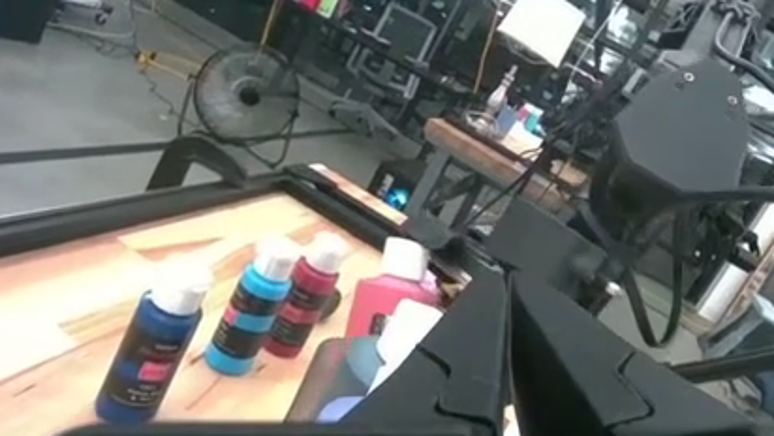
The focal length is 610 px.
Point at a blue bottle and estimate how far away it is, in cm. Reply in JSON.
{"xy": [262, 290], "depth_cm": 41.1}
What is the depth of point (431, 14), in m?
3.805
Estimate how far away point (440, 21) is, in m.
3.776
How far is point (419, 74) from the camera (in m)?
3.627
